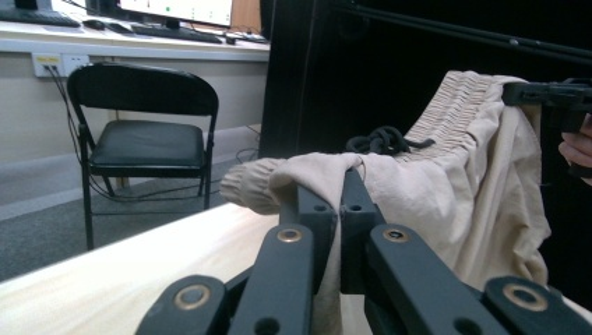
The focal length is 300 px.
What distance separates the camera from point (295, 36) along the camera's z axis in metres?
1.466

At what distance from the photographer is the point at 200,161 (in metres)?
1.162

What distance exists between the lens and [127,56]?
1.290 meters

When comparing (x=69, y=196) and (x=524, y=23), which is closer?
(x=524, y=23)

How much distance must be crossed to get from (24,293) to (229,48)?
150.2cm

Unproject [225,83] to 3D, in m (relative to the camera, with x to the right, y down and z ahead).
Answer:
(-0.403, -0.489, 1.761)

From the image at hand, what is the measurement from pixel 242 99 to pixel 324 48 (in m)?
0.670

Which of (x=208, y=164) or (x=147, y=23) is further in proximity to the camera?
(x=147, y=23)

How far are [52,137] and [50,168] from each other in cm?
15.3

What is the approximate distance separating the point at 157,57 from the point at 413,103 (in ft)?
3.856

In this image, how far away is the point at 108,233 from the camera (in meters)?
1.272

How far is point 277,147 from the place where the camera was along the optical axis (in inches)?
68.73

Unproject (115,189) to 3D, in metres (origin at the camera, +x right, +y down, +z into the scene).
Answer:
(-0.920, 0.114, 1.542)

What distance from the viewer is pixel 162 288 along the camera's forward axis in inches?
15.52

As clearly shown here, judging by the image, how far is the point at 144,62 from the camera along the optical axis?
1.368m

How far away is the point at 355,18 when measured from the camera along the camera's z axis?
1.334 meters
